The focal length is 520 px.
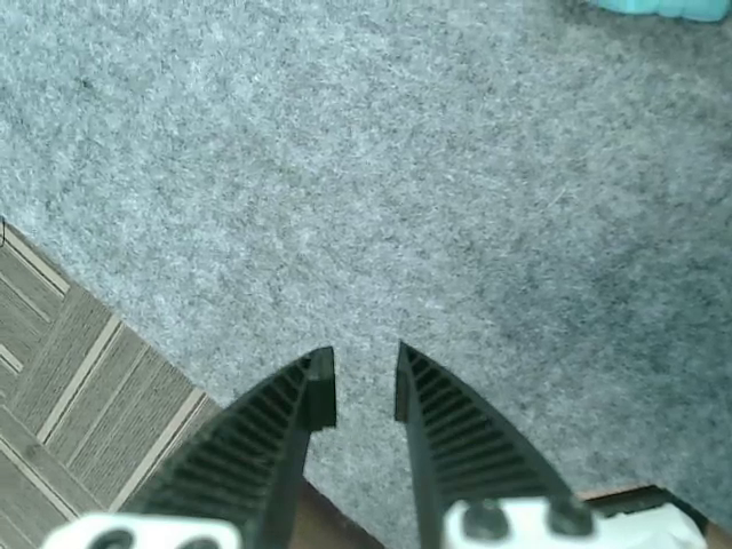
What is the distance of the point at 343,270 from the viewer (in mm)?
198

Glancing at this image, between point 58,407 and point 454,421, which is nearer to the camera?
point 454,421

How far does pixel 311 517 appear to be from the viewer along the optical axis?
8.50 inches

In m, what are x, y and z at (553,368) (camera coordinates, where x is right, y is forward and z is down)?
(0.066, 0.181, 0.033)

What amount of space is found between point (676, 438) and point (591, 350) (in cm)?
3.8

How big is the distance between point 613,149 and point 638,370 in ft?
0.24

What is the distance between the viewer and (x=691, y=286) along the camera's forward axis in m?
0.17

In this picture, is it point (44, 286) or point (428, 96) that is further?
point (44, 286)

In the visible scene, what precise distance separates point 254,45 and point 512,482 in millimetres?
177

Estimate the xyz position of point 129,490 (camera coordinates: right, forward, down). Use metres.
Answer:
(-0.494, 1.096, 0.453)

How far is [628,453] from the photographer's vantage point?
0.18 meters

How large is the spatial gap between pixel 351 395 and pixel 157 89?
0.479ft

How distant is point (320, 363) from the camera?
12.3cm

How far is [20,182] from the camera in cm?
23.6

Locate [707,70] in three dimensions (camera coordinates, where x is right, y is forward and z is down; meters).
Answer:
(0.105, 0.157, -0.063)

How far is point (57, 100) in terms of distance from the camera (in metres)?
0.23

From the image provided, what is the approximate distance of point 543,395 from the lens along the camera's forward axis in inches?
7.20

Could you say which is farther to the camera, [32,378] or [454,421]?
[32,378]

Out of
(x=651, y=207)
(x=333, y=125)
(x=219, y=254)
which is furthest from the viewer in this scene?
(x=219, y=254)

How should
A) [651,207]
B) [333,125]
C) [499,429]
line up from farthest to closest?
[333,125] > [651,207] > [499,429]

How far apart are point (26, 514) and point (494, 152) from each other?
143.2 centimetres

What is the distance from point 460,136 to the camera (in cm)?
18.0

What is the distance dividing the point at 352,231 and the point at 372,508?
4.36 inches
